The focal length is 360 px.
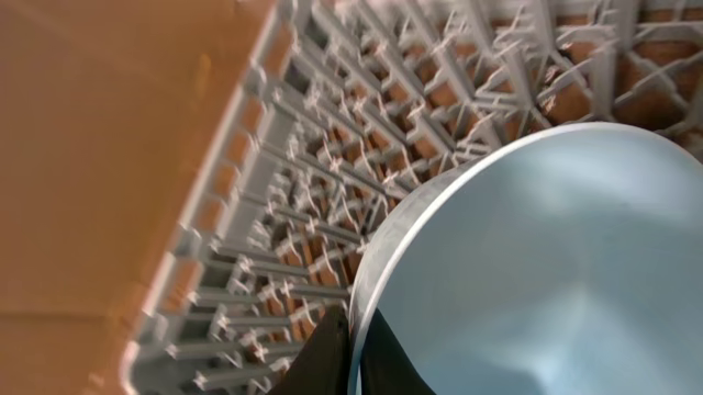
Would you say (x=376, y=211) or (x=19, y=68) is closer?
(x=376, y=211)

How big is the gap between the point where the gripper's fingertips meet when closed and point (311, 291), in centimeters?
27.1

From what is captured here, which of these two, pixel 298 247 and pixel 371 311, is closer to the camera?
pixel 371 311

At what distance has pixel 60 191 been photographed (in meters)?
0.489

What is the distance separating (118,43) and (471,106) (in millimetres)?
516

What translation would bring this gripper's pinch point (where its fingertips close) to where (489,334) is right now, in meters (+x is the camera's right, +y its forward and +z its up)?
(0.056, 0.049, -0.021)

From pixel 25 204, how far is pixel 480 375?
58.1 centimetres

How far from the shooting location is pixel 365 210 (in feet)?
1.153

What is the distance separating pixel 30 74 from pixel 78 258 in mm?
255

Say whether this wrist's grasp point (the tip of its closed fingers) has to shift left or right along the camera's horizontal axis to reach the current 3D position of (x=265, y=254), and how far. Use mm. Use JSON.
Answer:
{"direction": "left", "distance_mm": 99}

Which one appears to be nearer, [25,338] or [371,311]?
[371,311]

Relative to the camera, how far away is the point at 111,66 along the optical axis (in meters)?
0.517

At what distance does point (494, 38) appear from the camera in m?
0.317

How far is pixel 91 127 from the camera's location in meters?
0.508

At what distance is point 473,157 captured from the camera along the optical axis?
30.8cm

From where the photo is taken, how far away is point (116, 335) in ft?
1.807

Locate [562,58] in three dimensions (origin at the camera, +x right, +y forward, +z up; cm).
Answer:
(16.6, 28.1, 11.1)

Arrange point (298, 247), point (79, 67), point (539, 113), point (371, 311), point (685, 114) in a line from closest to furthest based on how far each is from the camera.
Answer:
1. point (371, 311)
2. point (685, 114)
3. point (539, 113)
4. point (298, 247)
5. point (79, 67)

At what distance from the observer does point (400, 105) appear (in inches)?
14.09

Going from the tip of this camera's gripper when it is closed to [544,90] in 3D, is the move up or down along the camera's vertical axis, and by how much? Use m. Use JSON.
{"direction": "up", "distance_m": 0.120}

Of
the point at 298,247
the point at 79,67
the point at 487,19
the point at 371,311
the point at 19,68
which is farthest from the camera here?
the point at 79,67

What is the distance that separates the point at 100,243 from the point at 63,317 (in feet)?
0.374

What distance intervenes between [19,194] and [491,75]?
580mm

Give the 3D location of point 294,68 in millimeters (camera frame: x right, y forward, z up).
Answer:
(-69, 413, 151)

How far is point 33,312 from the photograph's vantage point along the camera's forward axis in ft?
1.587

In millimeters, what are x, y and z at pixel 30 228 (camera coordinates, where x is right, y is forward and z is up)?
(-430, 468, -41)

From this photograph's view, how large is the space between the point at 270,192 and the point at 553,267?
330mm
